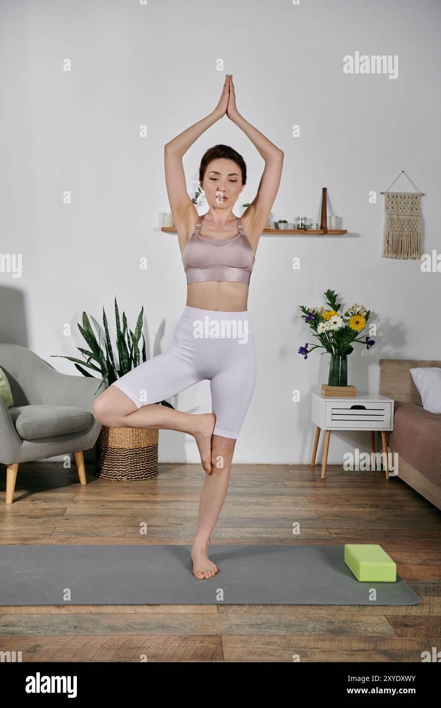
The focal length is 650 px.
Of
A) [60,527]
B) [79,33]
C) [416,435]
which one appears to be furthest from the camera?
[79,33]

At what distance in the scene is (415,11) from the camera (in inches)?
175

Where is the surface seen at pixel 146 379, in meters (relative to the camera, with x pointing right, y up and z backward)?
(-0.26, -0.09, -2.30)

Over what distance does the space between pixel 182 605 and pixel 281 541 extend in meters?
0.79

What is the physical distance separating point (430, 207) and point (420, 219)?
4.7 inches

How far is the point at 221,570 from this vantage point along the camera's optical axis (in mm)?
2496

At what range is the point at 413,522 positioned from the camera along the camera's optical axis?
3215mm

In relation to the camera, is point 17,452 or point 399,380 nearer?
point 17,452

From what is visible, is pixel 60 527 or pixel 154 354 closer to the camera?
pixel 60 527

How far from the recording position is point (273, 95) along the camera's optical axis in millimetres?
4457

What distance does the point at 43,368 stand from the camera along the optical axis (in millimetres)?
4168

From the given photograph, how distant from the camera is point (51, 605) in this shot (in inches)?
85.3

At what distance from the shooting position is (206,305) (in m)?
2.39

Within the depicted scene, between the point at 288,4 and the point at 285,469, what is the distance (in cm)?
315

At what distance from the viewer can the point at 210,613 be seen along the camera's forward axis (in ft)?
7.01

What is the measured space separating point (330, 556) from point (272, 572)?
0.31 metres

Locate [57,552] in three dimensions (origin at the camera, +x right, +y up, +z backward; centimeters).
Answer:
(-66, -81, -264)

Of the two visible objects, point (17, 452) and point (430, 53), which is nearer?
point (17, 452)

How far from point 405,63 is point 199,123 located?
268 cm

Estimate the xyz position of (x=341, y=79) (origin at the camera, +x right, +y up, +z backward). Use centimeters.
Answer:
(83, 189, -447)

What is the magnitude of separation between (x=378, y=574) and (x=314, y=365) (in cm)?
226

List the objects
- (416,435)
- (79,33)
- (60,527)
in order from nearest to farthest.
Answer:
(60,527), (416,435), (79,33)

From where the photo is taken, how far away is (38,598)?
220cm
